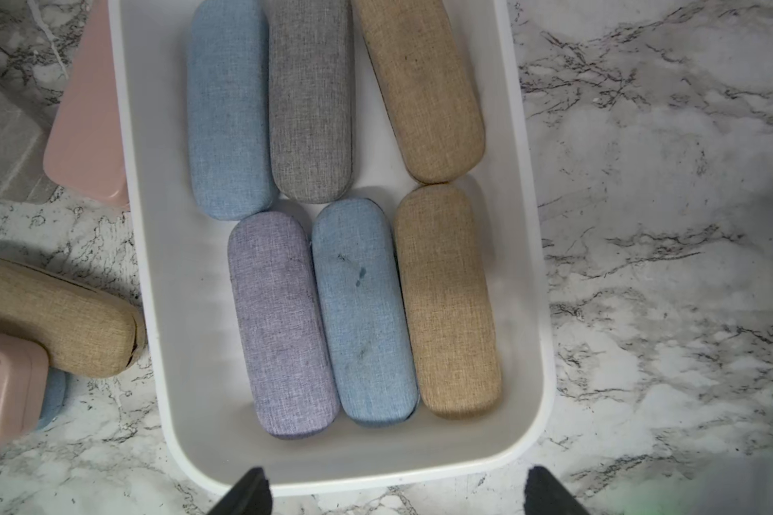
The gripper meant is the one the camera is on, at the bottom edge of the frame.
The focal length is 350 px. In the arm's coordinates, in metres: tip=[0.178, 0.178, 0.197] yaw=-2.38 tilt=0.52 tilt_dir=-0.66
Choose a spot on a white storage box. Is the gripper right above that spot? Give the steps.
White storage box: at (532, 296)
Spot straight below the gripper: (420, 384)
Error right in the image: about 0.069 m
Error up in the image: about 0.059 m
Image right, in the arm's axes = (cos(yaw), sin(yaw)) = (cos(-2.38), sin(-2.38)) = (-0.724, -0.690)
Image up, in the arm's axes = (-sin(yaw), cos(yaw)) = (0.690, -0.724)
Move = error right * image right + error up * image up = 0.069 * (-0.724, -0.690) + 0.059 * (0.690, -0.724) = (-0.009, -0.090) m
New position = tip + move = (0.178, 0.178) + (-0.009, -0.090) = (0.169, 0.088) m
Length of the move = sqrt((-0.009)^2 + (-0.090)^2) = 0.090 m
Lined up (within 0.02 m)? 0.090 >= 0.02, so no
